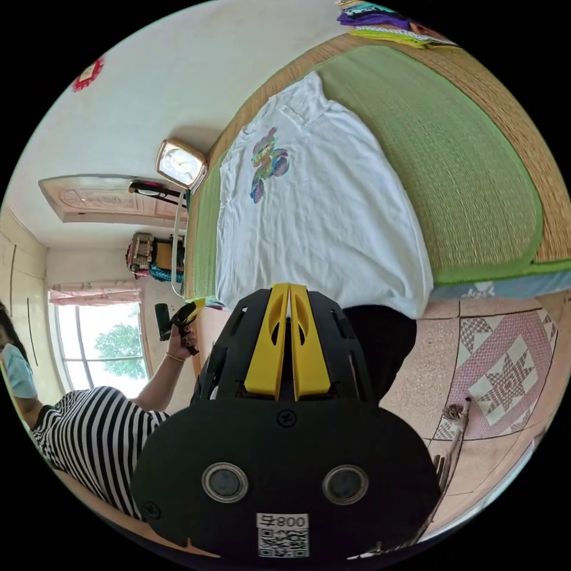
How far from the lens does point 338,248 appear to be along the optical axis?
0.210 metres

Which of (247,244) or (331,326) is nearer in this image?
(331,326)

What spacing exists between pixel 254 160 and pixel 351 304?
0.479 m

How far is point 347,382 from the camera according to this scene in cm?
5.9

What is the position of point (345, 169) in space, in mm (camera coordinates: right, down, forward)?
(92, -181, 204)

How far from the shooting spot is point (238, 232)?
447 millimetres

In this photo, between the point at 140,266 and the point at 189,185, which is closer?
the point at 189,185

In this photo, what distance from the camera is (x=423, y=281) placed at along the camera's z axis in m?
0.134

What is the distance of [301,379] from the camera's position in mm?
62

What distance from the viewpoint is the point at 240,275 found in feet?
1.346

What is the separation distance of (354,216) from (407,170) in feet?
0.315

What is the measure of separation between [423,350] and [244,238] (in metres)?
0.785

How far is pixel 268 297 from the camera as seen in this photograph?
0.103 metres

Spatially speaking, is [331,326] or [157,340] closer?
[331,326]

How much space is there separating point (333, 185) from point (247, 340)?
0.821 feet

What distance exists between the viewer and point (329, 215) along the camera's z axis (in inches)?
8.85

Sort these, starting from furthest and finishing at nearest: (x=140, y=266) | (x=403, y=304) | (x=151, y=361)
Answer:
(x=151, y=361), (x=140, y=266), (x=403, y=304)

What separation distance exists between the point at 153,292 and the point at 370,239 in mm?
3292

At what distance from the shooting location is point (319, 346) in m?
0.074

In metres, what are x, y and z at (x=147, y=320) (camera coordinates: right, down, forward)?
(-2.410, 0.554, 2.323)

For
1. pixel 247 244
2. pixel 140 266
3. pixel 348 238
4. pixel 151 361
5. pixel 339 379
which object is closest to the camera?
pixel 339 379

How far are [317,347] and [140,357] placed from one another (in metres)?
3.620

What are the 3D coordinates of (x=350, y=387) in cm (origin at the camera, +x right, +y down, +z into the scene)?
(2.6, 3.9, 5.7)
